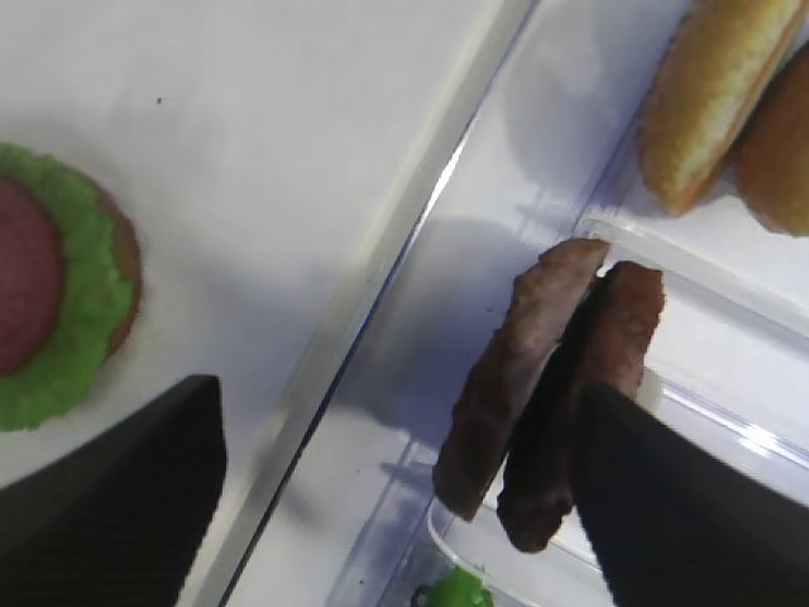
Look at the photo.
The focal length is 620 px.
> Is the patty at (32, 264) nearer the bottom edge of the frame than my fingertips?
No.
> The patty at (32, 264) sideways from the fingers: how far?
Left by 142mm.
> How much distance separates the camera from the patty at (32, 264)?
Around 238mm.
